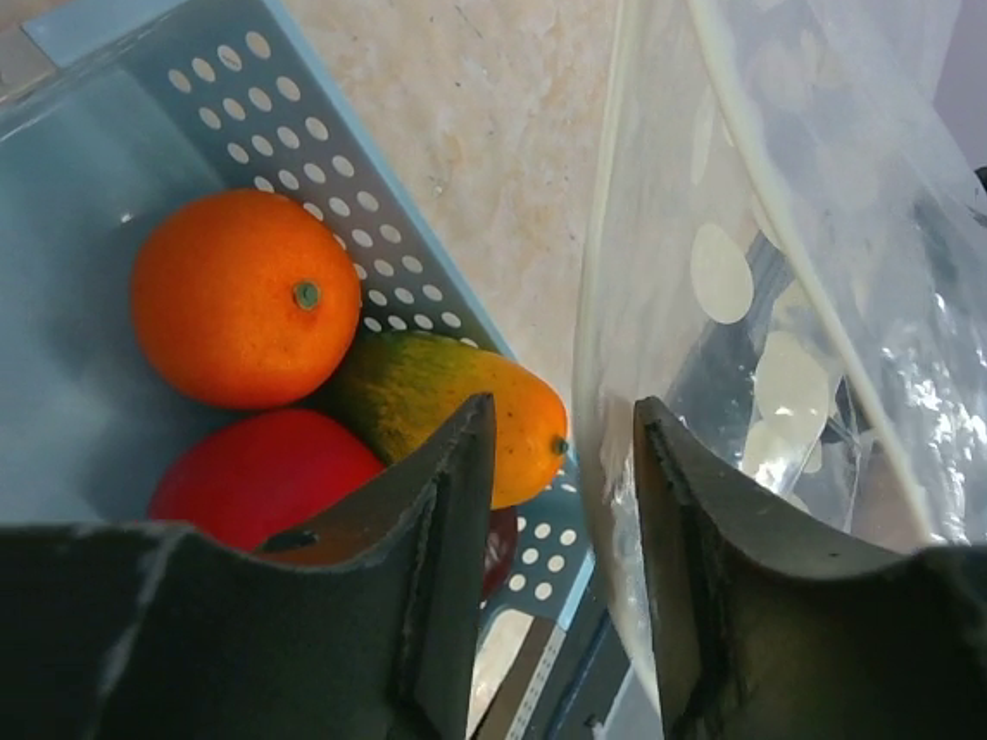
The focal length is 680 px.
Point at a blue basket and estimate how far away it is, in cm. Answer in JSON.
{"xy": [175, 85], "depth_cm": 23.3}
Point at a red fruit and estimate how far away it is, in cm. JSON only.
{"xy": [270, 471], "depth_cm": 21.5}
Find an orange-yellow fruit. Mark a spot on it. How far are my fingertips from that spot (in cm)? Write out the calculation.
Where the fingertips would meet: pixel (565, 414), depth ≈ 14.9 cm
Orange-yellow fruit: pixel (244, 283), depth ≈ 21.3 cm
Ahead = object depth − fingertip depth = 21.3 − 14.9 = 6.4 cm
Right of the fingertips ≈ -10.2 cm
Down from the fingertips ≈ -3.3 cm
Straight-line distance = √(ahead² + right² + down²) = √(6.4² + (-10.2)² + (-3.3)²) = 12.5 cm
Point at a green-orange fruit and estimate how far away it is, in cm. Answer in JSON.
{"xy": [397, 387], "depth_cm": 24.2}
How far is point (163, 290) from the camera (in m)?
0.207
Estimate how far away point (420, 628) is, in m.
0.077
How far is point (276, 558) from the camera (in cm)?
6.9
